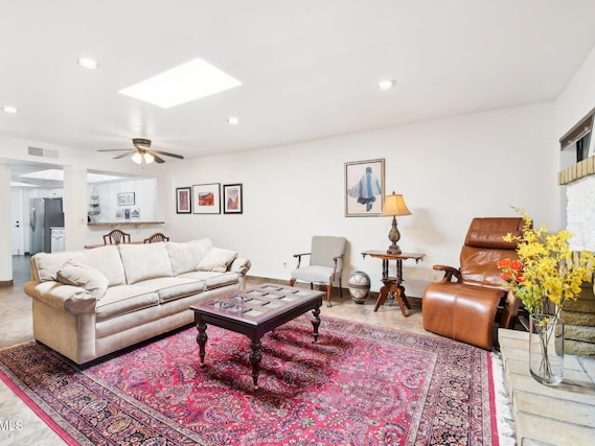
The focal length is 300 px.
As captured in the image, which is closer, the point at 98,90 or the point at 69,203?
the point at 98,90

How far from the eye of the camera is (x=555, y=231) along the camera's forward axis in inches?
137

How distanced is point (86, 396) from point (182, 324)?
1146 millimetres

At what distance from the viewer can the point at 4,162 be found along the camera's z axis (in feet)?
15.3

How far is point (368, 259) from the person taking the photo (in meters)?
4.51

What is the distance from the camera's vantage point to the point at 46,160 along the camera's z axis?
4785mm

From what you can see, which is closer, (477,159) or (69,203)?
(477,159)

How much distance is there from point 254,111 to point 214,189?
283 cm

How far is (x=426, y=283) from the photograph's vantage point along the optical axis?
4100 mm

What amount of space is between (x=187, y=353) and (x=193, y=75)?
98.6 inches

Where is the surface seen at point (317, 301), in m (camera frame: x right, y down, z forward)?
(0.18, 0.74, 2.85)

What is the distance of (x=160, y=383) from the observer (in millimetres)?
2107

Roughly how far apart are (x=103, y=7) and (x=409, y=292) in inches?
168

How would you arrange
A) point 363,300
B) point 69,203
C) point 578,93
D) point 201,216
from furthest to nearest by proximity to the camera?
1. point 201,216
2. point 69,203
3. point 363,300
4. point 578,93

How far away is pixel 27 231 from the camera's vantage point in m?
8.59

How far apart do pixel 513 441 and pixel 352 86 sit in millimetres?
2852

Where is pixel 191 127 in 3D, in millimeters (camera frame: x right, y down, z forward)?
(-1510, -1353, 4211)

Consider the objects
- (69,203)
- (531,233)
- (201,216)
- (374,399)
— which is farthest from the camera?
(201,216)

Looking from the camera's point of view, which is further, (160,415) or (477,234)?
(477,234)

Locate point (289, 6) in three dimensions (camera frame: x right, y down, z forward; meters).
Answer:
(-0.05, -1.28, 1.79)

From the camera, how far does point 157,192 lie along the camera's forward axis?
6.70m

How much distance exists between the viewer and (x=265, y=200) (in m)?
5.43

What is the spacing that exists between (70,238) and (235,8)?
5216mm
